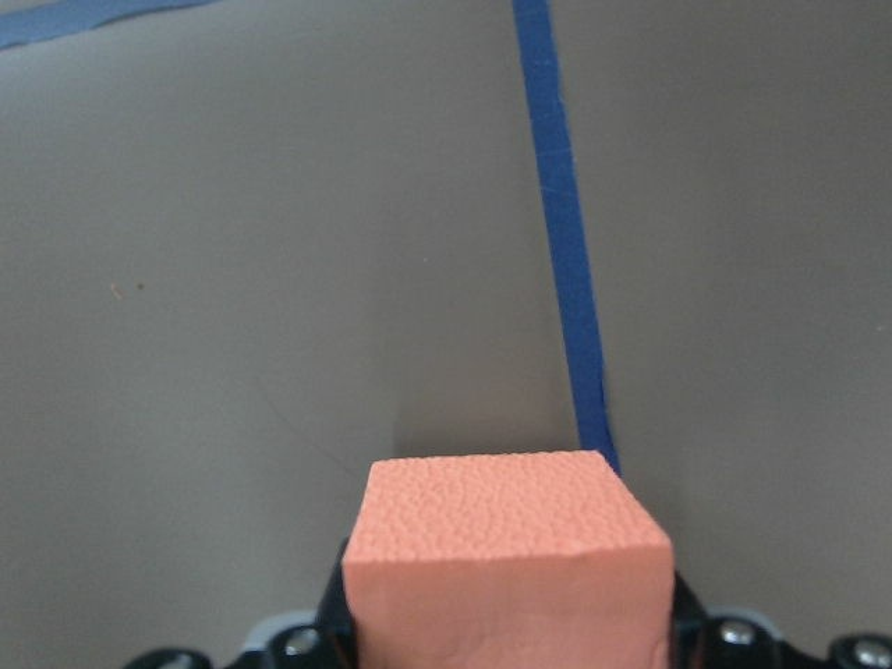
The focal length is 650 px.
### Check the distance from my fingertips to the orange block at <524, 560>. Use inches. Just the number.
1.7

